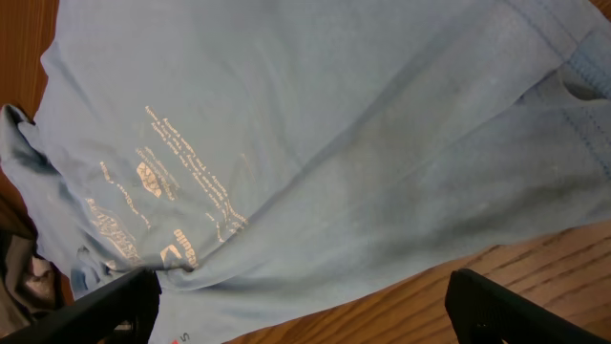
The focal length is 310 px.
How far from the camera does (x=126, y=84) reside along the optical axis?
0.939ft

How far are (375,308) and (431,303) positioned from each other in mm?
42

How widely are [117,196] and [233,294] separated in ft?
0.59

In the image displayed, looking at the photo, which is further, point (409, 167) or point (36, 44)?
point (36, 44)

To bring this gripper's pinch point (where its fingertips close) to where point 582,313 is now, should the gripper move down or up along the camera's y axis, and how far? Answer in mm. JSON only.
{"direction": "down", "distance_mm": 42}

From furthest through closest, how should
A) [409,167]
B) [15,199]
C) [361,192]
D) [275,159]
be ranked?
[15,199]
[275,159]
[361,192]
[409,167]

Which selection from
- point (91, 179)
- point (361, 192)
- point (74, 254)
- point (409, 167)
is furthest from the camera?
point (74, 254)

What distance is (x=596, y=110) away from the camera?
138mm

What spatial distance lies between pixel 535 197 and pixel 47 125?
497 millimetres

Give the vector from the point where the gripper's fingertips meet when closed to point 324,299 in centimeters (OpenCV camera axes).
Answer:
(1.8, 7.0, 15.6)

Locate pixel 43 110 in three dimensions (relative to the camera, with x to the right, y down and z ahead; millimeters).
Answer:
(-317, -74, 375)

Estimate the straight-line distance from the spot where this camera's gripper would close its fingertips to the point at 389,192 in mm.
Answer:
117

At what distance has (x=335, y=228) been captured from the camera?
8.82 inches

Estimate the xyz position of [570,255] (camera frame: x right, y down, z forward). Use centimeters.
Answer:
(14.0, 4.4, 16.0)

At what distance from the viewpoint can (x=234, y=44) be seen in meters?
0.22

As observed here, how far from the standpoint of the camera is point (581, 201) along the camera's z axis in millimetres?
150

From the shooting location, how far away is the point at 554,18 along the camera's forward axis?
135mm

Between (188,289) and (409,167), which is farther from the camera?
(188,289)

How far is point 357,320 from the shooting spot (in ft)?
0.80

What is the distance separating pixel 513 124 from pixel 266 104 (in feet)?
0.49

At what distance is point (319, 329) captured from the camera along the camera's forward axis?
266mm

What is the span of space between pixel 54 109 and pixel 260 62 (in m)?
0.30

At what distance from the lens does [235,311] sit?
310 millimetres

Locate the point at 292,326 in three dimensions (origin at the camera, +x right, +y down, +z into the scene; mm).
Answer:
(-9, 142, 282)

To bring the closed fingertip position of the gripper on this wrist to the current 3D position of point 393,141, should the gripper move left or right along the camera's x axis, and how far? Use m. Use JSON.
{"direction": "right", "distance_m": 0.054}

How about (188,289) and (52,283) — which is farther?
(52,283)

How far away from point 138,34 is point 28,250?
19.06 inches
